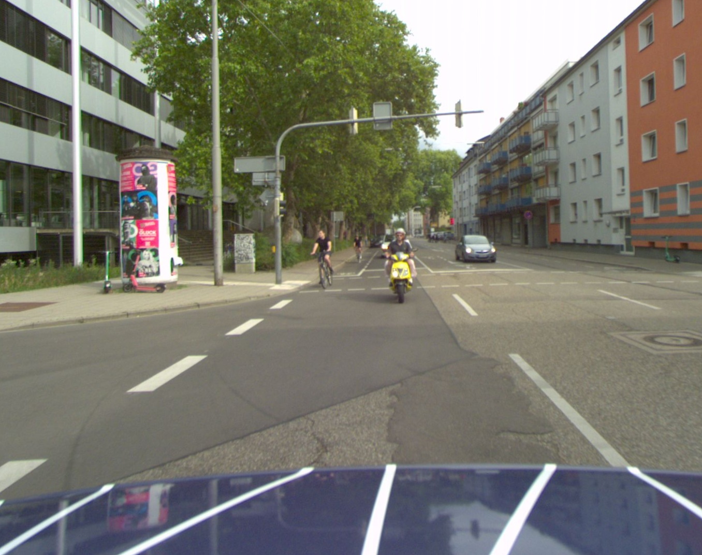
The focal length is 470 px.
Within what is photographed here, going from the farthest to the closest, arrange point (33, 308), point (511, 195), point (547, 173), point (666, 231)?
1. point (511, 195)
2. point (547, 173)
3. point (666, 231)
4. point (33, 308)

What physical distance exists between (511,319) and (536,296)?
374cm

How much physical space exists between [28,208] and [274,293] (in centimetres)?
2334

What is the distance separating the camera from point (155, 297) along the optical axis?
13701 millimetres

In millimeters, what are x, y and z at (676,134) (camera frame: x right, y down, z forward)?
(14300, -6198, 18914)

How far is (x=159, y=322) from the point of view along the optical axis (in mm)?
10436

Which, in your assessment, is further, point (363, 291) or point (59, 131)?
point (59, 131)

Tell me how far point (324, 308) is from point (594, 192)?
76.7 feet

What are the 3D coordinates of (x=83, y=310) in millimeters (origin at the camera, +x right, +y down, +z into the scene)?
(-6104, 717, 11657)

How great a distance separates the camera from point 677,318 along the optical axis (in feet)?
28.9

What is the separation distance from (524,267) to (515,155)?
24.0 meters

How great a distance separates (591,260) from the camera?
26171 millimetres

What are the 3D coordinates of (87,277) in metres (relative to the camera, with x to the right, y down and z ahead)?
(-8.92, -0.07, 17.12)

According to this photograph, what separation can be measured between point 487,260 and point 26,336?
749 inches

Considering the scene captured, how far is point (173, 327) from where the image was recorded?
975 centimetres

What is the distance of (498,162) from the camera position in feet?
157

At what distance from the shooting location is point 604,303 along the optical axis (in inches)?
432

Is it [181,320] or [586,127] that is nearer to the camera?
[181,320]

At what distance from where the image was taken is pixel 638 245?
22748 millimetres

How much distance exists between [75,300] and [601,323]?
12892 millimetres

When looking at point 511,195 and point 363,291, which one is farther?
point 511,195

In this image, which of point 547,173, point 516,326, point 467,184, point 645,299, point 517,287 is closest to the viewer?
point 516,326

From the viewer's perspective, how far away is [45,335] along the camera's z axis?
960 centimetres
